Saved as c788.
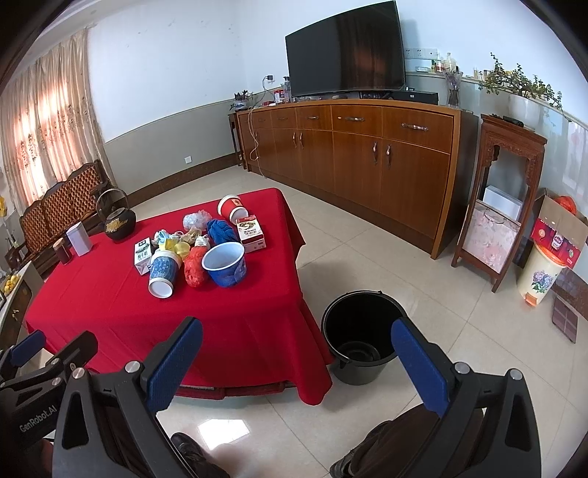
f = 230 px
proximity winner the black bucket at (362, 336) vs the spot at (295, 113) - The black bucket at (362, 336)
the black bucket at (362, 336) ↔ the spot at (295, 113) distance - 1536mm
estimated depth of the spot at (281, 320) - 399mm
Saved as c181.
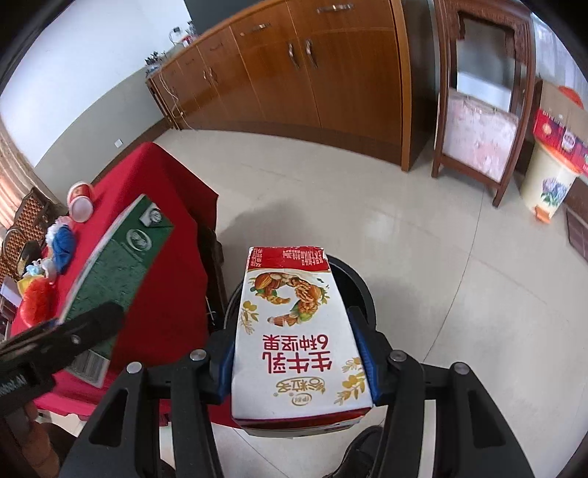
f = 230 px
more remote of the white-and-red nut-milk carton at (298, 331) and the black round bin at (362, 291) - The black round bin
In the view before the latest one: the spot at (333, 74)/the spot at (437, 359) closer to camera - The spot at (437, 359)
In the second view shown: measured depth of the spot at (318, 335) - 95mm
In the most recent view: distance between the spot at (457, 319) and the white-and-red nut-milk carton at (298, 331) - 573mm
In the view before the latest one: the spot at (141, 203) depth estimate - 2479mm
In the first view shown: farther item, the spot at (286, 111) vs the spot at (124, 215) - The spot at (286, 111)
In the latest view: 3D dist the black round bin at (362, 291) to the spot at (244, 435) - 480mm
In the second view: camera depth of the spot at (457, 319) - 461mm
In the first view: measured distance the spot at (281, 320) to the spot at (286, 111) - 1674mm
